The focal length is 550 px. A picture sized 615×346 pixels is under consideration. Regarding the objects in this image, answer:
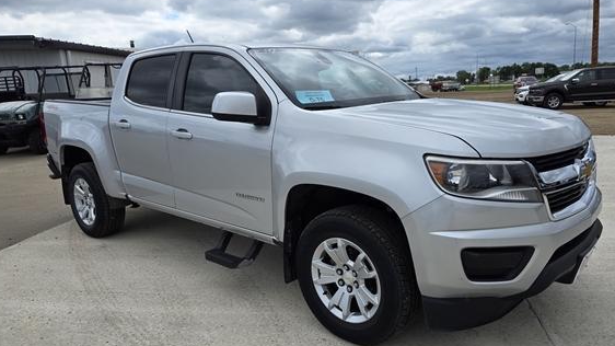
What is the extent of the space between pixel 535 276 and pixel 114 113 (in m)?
3.74

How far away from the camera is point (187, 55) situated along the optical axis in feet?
14.2

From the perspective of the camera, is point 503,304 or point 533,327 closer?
point 503,304

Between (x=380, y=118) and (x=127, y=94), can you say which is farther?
(x=127, y=94)

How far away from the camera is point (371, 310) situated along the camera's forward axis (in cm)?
310

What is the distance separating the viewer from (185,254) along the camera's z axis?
5021 mm

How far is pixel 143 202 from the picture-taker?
4.80m

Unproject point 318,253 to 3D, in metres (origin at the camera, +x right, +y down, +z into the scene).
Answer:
(0.07, 0.48, 3.27)

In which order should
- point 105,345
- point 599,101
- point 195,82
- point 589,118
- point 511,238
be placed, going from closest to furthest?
point 511,238, point 105,345, point 195,82, point 589,118, point 599,101

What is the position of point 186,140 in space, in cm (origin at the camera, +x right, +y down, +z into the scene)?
(-90, -24, 407)

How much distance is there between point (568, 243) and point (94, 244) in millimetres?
4307

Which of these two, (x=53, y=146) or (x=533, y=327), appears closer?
(x=533, y=327)

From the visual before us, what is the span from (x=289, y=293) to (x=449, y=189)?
1823 millimetres

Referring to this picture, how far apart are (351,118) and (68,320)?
2.38 m

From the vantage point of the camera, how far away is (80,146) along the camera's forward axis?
5335 mm

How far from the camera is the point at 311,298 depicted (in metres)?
3.39

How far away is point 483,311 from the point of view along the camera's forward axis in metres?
2.77

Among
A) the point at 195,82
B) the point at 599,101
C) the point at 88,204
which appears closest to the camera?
the point at 195,82

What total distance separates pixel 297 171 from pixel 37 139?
1193 centimetres

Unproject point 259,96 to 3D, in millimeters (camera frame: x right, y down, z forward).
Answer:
(-308, -492, 3551)

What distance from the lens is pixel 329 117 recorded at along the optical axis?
10.5 ft

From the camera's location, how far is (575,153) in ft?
10.1

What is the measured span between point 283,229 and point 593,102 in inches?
886
